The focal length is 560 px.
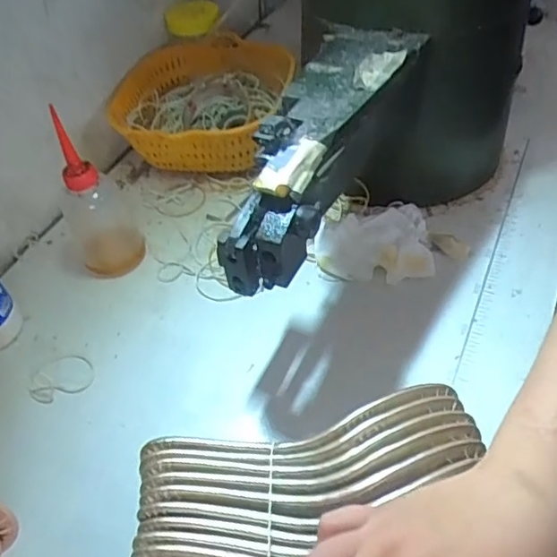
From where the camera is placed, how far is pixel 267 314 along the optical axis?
1.706 ft

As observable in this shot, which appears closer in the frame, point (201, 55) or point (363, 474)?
point (363, 474)

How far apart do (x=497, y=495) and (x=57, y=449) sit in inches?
13.12

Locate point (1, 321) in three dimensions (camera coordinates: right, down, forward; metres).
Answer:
(-0.247, 0.039, 0.499)

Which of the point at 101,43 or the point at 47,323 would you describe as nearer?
the point at 47,323

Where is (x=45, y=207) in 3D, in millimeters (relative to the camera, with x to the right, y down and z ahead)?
(-257, -78, 617)

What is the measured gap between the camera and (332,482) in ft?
1.13

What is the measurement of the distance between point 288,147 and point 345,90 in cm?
8.0

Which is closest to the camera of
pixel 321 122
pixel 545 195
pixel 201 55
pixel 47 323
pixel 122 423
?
pixel 321 122

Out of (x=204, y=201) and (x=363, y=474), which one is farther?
(x=204, y=201)

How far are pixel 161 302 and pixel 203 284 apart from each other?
44 millimetres

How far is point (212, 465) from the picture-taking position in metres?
0.37

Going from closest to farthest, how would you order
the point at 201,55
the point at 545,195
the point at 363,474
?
the point at 363,474
the point at 545,195
the point at 201,55

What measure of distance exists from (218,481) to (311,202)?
0.628 feet

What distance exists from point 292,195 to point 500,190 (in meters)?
0.34

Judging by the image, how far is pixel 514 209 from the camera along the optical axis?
1.906 ft

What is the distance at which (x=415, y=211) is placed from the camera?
0.58 meters

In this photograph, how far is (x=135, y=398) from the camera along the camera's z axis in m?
0.47

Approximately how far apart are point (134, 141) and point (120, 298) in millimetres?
179

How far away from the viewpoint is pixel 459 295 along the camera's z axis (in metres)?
0.52

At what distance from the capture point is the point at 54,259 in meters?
0.59

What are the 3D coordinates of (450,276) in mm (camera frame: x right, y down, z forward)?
(164, -2, 532)

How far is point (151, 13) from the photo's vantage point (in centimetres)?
68.7
